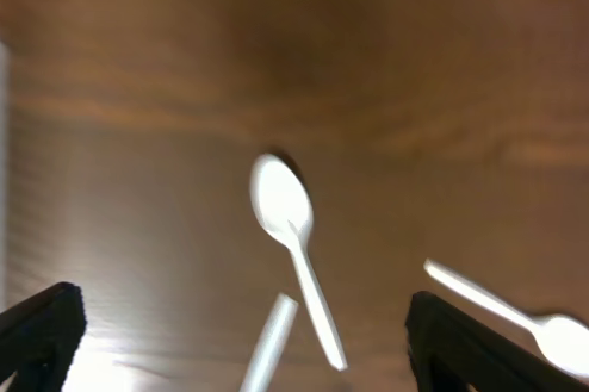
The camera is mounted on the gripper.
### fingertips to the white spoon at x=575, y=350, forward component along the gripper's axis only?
15.7 cm

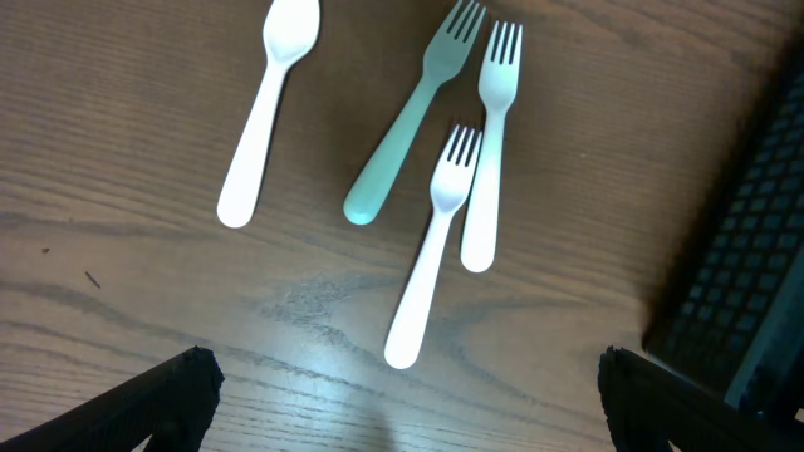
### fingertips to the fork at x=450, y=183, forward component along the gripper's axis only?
18.1 cm

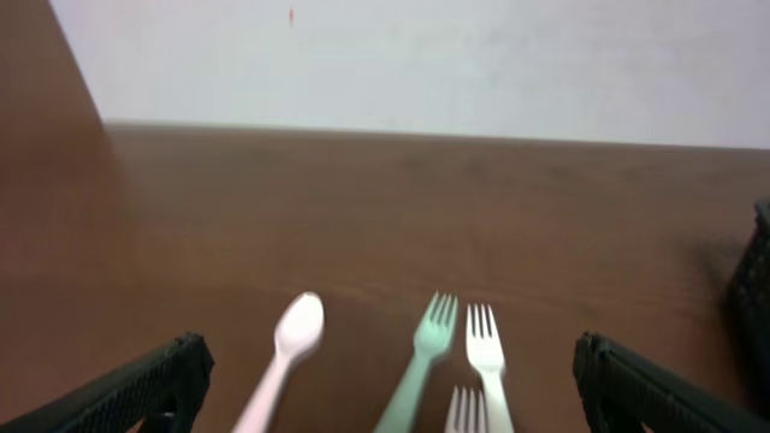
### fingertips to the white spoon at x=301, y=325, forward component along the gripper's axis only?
16.0 cm

